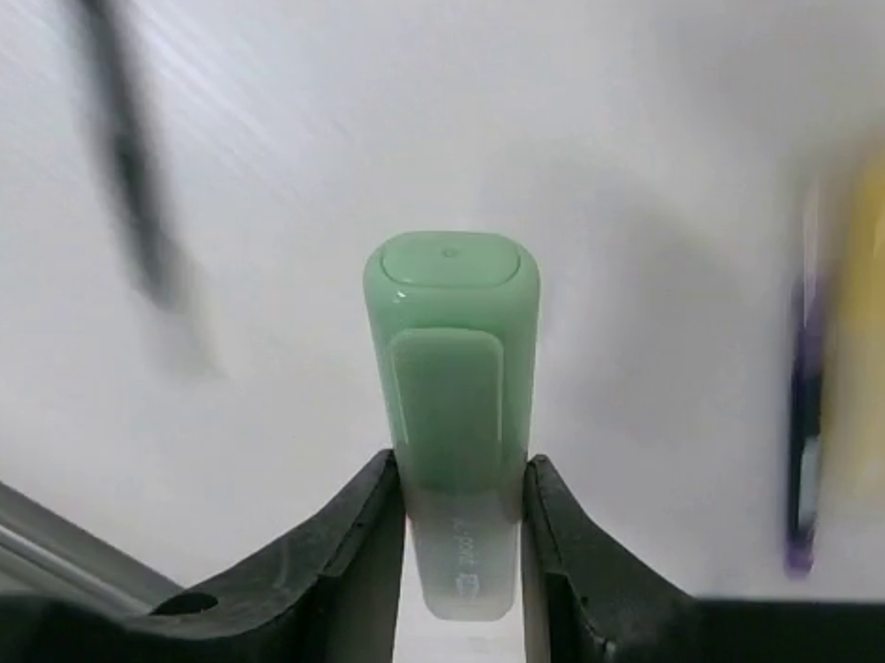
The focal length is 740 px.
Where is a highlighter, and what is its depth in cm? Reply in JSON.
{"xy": [451, 295], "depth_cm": 9.1}
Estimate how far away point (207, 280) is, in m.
0.23
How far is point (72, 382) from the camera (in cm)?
26.0
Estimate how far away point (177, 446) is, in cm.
27.0
